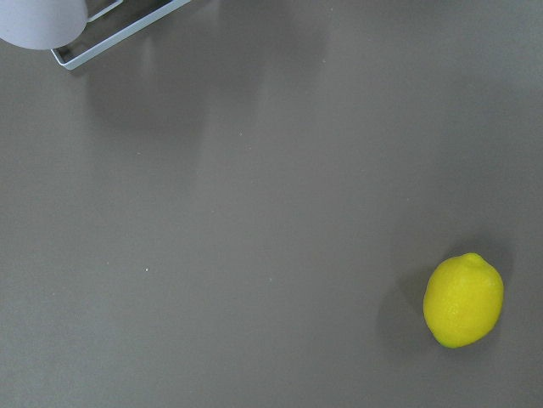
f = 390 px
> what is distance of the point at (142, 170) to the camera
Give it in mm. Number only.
393
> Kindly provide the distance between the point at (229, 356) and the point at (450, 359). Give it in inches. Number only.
9.0
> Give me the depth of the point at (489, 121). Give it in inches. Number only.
15.9
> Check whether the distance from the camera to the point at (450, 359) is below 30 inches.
yes
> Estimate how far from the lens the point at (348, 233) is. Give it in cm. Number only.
40.2
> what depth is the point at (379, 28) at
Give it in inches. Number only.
15.6
